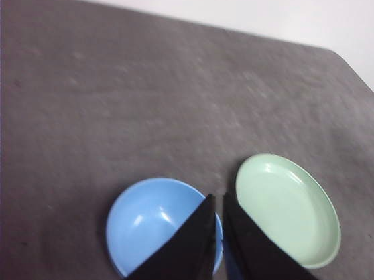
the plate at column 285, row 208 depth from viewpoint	51 cm
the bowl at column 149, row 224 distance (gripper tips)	29 cm
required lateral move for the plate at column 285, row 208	right
